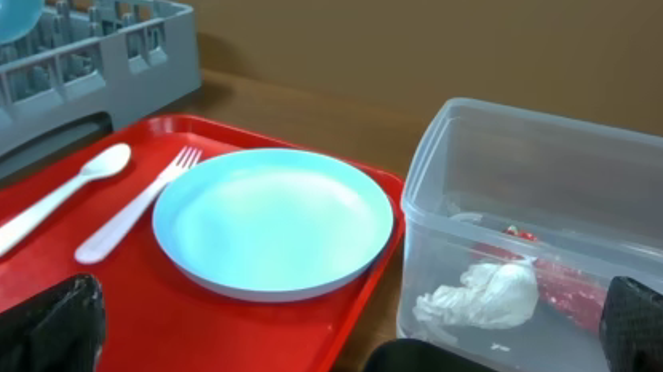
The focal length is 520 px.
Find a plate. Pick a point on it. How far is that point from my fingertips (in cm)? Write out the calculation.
Where the fingertips would meet: at (351, 300), depth ≈ 9.5 cm
Plate: at (273, 216), depth ≈ 42.4 cm
Forward = object depth − fingertip depth = 42.4 − 9.5 = 32.9 cm
Right of the fingertips ≈ -6.4 cm
Down from the fingertips ≈ 5.2 cm
Straight-line distance = √(forward² + right² + down²) = √(32.9² + (-6.4)² + 5.2²) = 33.9 cm
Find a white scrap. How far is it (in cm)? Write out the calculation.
Position in the image: (491, 304)
Edge pixels: (418, 301), (537, 293)
Apparent size = √((537 − 418)² + (301 − 293)²) = 119 px
Physical size ≈ 6.9 cm
Depth = focal length × physical size ÷ apparent size = 520 × 6.9 ÷ 119 = 30.2 cm
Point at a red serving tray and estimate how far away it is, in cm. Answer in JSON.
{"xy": [200, 344], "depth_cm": 30.8}
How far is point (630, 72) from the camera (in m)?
0.538
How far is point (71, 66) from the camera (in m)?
0.485
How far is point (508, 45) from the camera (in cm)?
57.3
